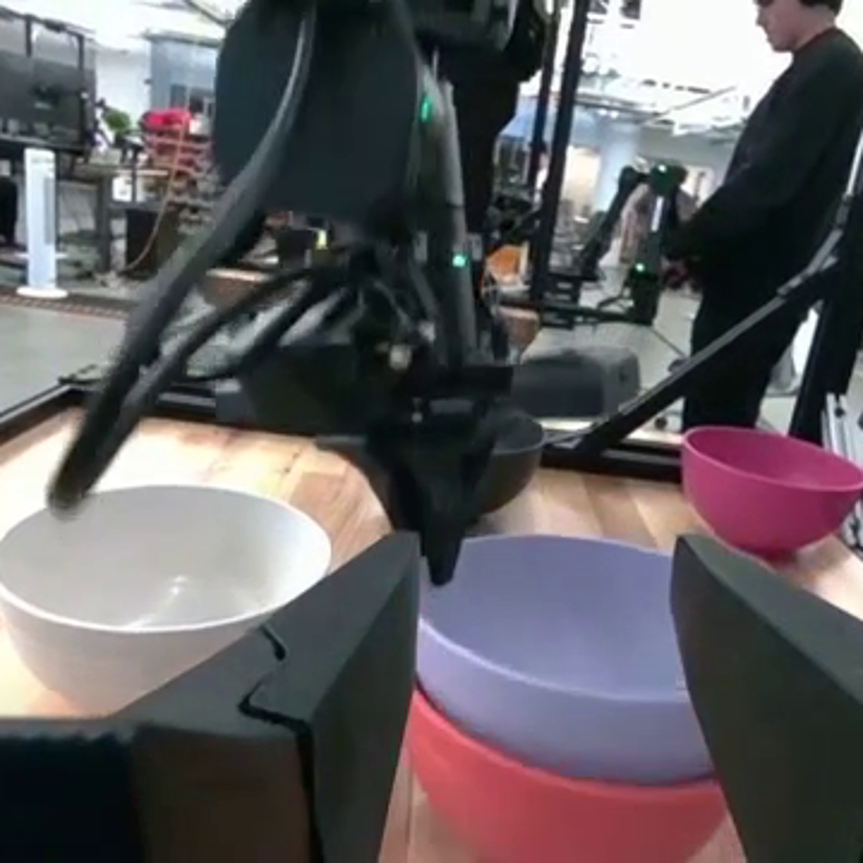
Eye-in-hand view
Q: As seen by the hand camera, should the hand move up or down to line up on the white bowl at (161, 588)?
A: Down
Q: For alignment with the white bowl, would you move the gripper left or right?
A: Left
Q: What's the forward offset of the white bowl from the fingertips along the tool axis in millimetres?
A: Around 294 mm
